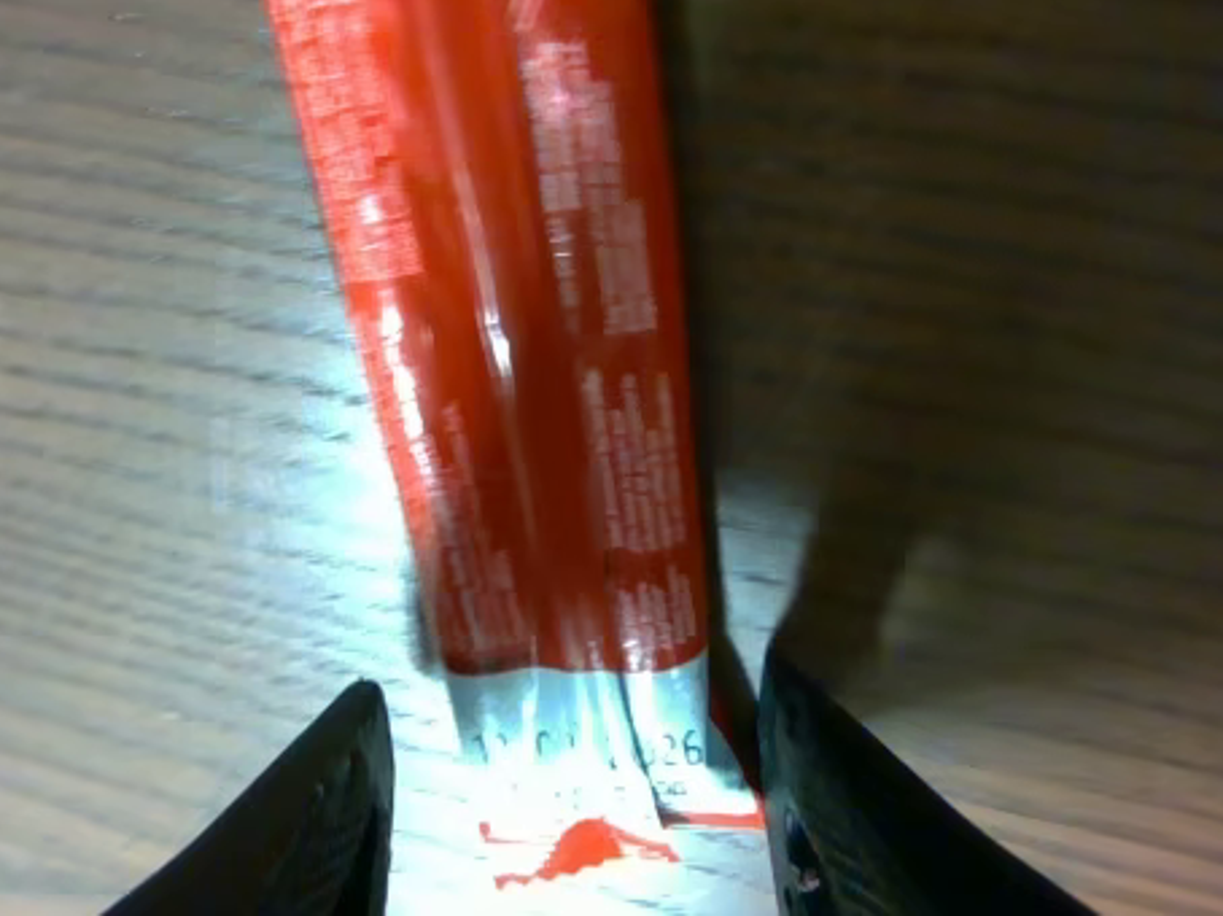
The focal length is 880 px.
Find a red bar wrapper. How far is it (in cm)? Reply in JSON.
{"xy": [467, 52], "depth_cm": 7.0}
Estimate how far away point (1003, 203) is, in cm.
7.2
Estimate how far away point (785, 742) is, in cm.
8.3
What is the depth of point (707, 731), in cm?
9.3
